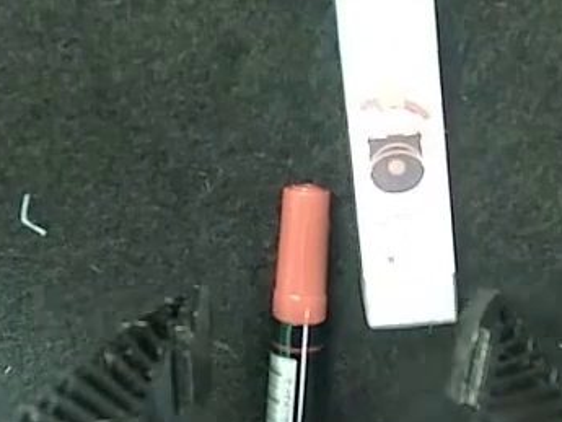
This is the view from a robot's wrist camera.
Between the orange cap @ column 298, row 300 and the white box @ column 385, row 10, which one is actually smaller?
The orange cap.
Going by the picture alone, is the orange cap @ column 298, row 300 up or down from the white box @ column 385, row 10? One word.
Down.
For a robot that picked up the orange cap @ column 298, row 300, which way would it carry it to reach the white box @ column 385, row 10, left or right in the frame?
Right.
